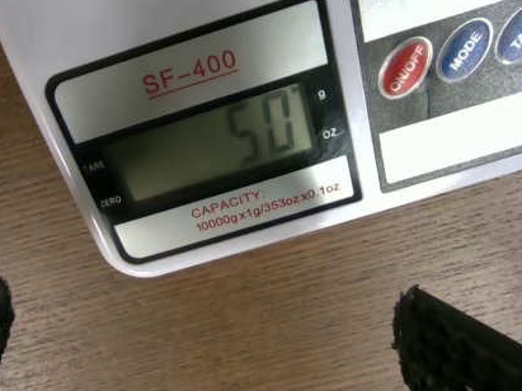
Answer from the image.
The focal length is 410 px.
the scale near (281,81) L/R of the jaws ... right
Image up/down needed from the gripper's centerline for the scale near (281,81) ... up
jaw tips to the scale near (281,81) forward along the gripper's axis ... 2.7 centimetres
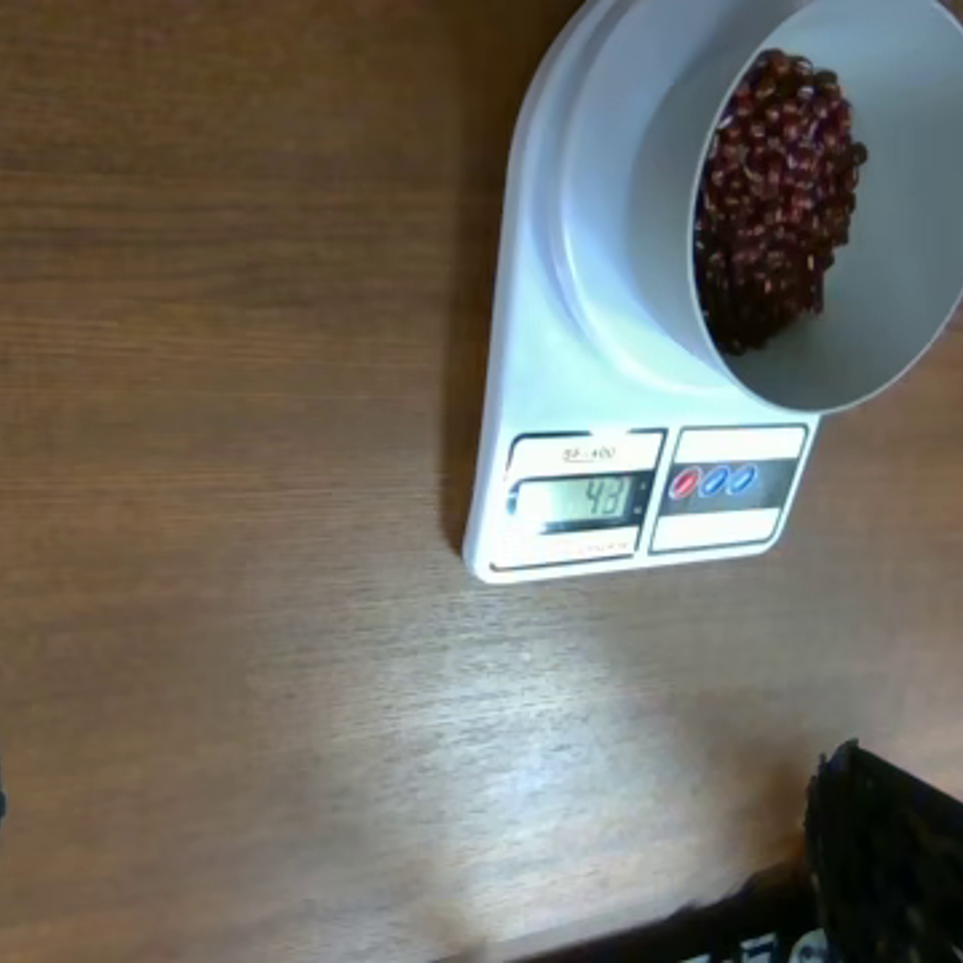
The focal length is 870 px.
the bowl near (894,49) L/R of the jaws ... right
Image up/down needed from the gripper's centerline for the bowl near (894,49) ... up
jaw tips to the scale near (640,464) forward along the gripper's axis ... 23.0 centimetres
